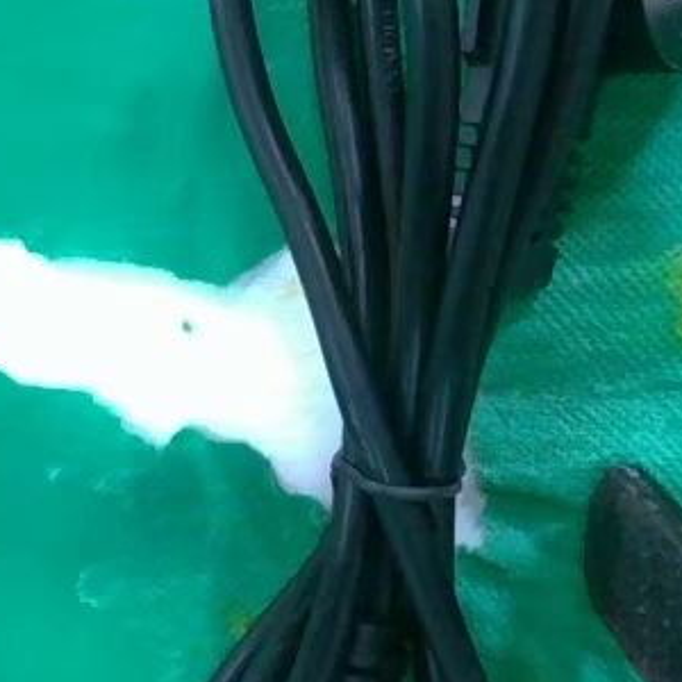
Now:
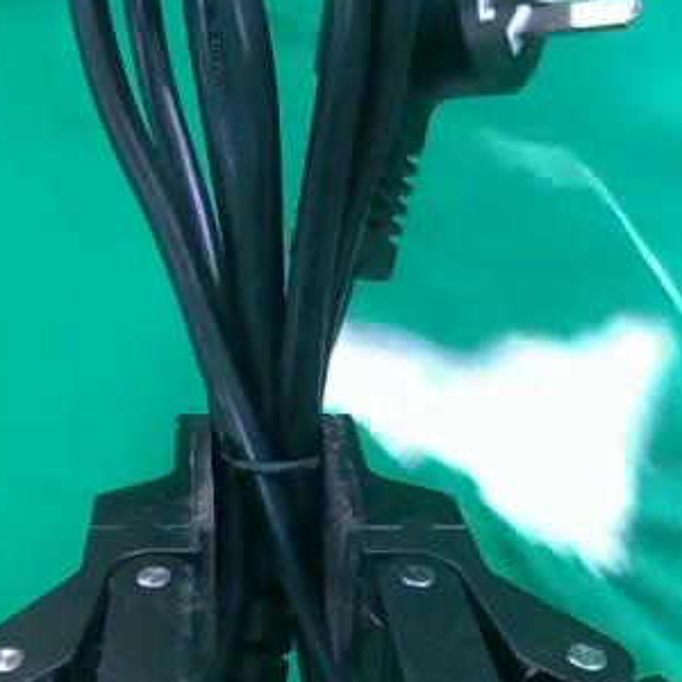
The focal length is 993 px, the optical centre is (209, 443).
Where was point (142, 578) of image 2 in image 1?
on the gripper
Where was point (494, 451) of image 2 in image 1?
[265, 388]
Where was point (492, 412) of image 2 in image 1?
[253, 333]
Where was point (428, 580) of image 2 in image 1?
on the gripper
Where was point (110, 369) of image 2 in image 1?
out of view
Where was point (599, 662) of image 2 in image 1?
on the gripper
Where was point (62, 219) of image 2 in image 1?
out of view
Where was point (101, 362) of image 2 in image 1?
out of view
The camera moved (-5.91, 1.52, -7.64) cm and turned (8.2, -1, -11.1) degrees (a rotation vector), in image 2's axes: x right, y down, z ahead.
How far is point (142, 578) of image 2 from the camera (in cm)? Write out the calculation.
Match in image 1: it moves with the camera, so can't triangulate
Depth: about 12.0 cm
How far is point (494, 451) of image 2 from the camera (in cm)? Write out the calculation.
Match in image 1: (265, 388)
Lens distortion: small
Without the rotation = (265, 388) rotated by (-8.2, 1, 11.1) degrees = (278, 543)
Disparity in x = 278 - 494 = -216 px
Pixels from centre = 278 - 209 = 69 px
Depth = (focal length * move right - pixels from centre * move ahead) / disparity = (993 * (-5.91) - 69 * (-7.64)) / (-216) = (-5868.63 - (-527.16)) / (-216) = -5341.47 / (-216) = 24.7 cm
